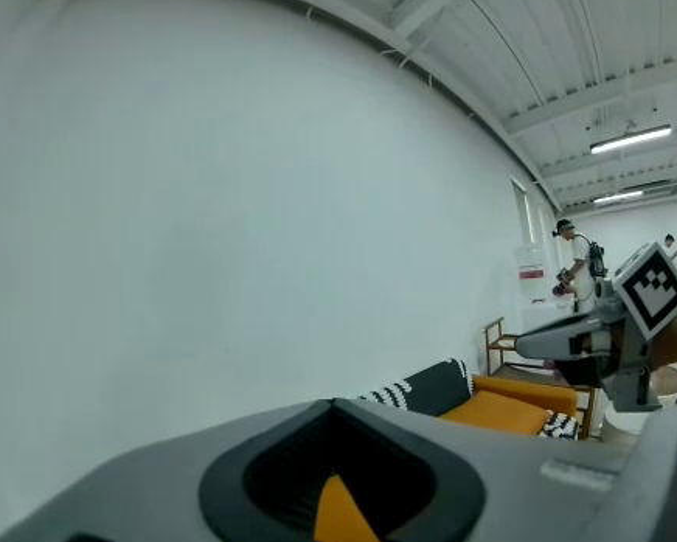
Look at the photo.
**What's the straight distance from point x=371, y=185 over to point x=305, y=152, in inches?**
13.3 inches

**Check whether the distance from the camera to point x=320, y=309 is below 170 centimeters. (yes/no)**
yes

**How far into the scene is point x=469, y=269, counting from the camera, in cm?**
146.9 centimeters

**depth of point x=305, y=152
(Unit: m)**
0.873 meters

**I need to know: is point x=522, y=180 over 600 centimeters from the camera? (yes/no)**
no

